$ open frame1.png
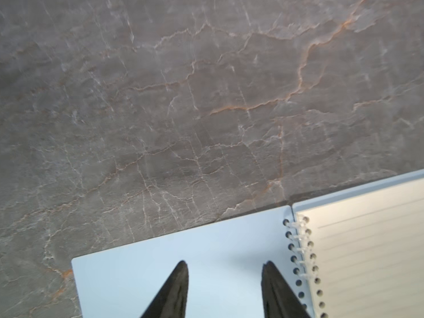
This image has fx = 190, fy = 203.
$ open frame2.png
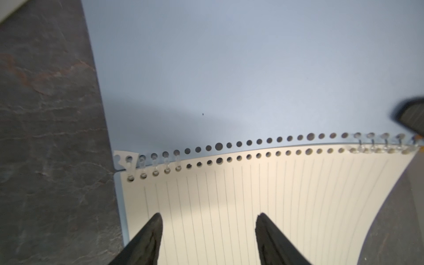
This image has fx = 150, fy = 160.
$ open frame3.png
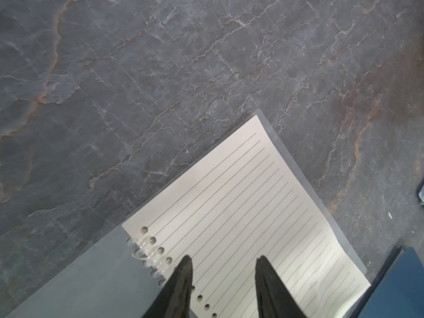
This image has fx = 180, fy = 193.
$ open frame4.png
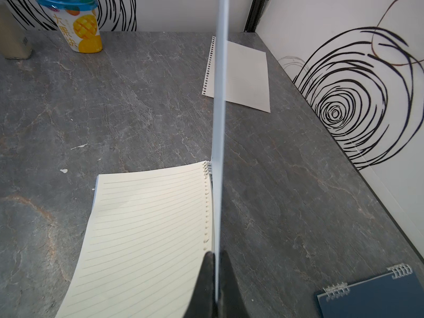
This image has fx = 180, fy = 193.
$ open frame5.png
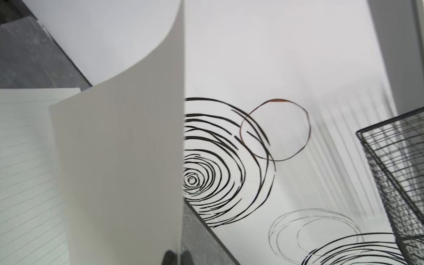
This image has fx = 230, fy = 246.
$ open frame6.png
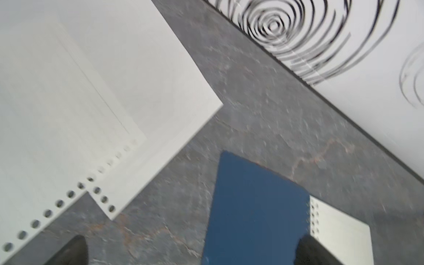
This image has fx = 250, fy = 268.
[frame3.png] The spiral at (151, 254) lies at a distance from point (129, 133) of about 90 mm.
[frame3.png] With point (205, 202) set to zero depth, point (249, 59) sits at 27 mm.
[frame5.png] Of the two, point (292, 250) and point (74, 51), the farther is point (292, 250).
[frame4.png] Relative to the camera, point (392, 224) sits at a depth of 358 mm.
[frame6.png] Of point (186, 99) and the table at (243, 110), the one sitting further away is the table at (243, 110).
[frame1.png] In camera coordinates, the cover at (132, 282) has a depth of 161 mm.
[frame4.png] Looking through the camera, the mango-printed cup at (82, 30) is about 371 mm away.
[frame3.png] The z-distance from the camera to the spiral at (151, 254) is 142 mm.
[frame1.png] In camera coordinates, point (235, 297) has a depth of 156 mm.
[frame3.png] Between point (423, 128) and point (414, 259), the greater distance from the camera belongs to point (423, 128).
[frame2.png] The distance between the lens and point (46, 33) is 115 mm.
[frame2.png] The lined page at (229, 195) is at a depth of 144 mm.
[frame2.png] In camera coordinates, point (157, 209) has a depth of 131 mm.
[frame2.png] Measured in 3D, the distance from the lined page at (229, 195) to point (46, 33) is 197 mm.
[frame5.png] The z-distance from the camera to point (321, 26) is 336 mm.
